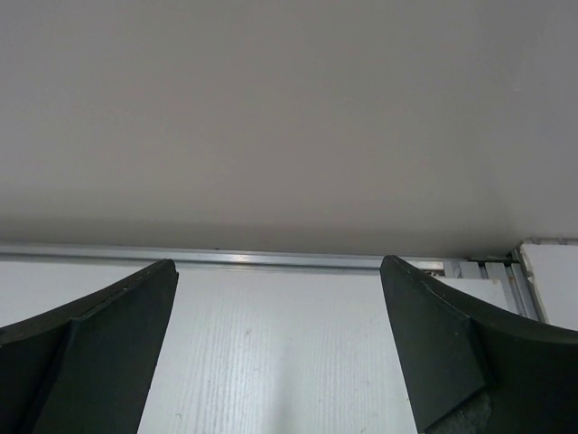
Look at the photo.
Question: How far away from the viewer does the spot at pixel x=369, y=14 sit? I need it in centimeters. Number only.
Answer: 20.5

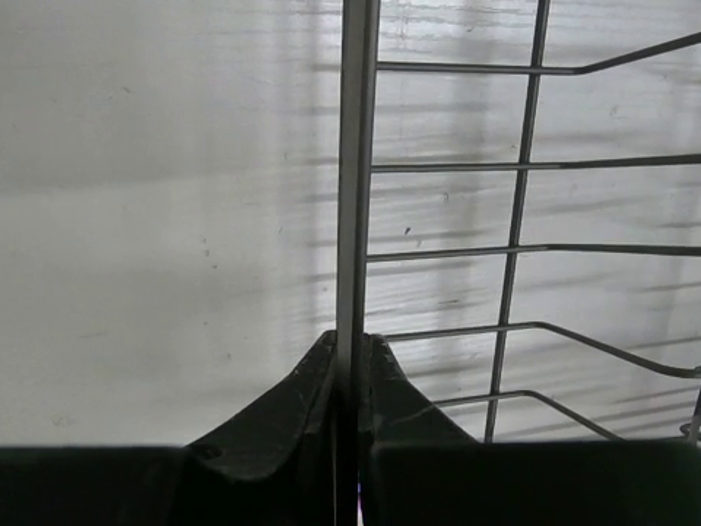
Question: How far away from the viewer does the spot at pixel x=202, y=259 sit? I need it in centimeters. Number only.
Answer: 19.9

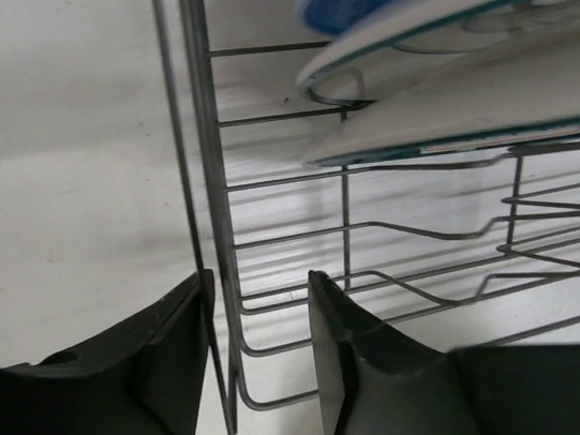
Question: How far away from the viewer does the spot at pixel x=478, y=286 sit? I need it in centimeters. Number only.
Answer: 31.0

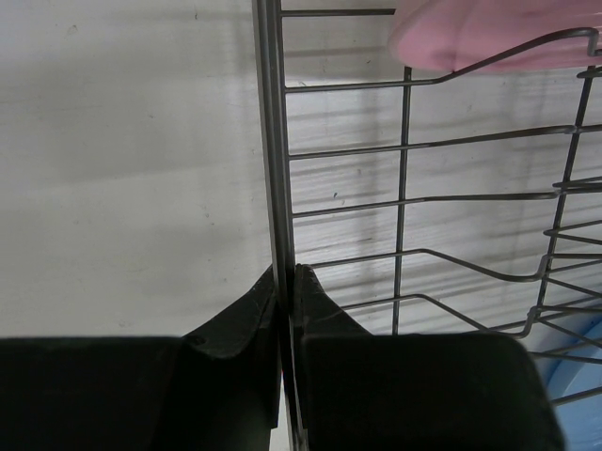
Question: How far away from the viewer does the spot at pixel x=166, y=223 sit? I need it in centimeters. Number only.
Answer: 19.5

